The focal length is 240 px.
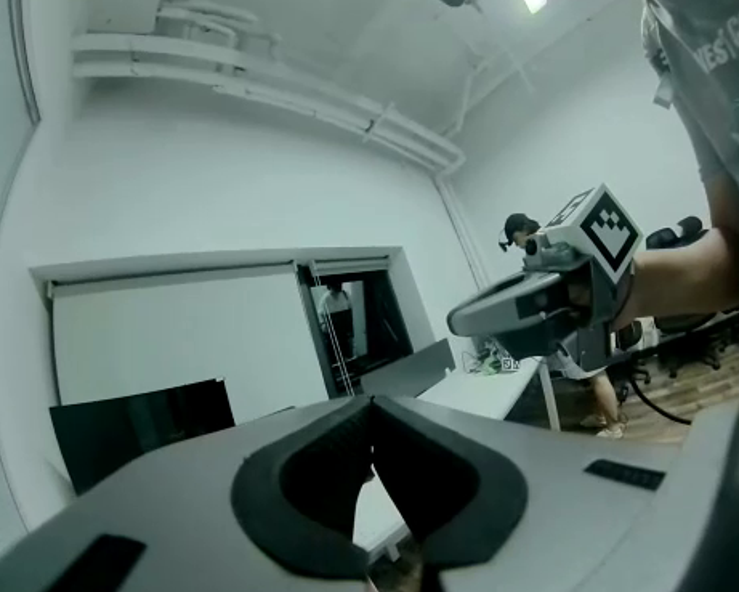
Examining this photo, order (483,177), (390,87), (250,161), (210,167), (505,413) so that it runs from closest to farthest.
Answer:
(505,413), (210,167), (250,161), (390,87), (483,177)

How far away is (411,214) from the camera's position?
2173 millimetres

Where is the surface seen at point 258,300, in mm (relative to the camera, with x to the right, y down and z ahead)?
(-607, 32, 1266)

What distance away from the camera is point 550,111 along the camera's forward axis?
1733 millimetres

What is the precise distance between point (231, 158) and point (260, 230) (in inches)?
21.98

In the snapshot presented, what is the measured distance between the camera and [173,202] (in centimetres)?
98.2

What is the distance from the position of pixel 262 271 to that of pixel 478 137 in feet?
9.29

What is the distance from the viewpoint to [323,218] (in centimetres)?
153.4

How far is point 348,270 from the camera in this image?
5.759ft

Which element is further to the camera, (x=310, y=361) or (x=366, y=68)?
(x=366, y=68)

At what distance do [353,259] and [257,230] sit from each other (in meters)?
0.76

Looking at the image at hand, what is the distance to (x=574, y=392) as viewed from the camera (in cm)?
193.5

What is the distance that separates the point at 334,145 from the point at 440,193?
4.772ft

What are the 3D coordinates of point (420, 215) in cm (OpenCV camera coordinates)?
(50.6, -78.7, 226.6)

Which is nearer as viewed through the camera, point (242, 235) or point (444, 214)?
point (242, 235)

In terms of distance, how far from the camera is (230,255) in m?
1.15

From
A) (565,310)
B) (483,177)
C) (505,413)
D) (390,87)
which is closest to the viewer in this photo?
(565,310)

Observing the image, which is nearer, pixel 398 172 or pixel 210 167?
pixel 210 167

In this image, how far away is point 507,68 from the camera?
6.052 feet

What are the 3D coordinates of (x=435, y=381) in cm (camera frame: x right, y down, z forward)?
(42.4, 55.7, 151.3)

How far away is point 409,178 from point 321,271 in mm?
1567

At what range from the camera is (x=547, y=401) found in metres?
1.37

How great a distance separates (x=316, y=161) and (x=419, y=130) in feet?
3.56
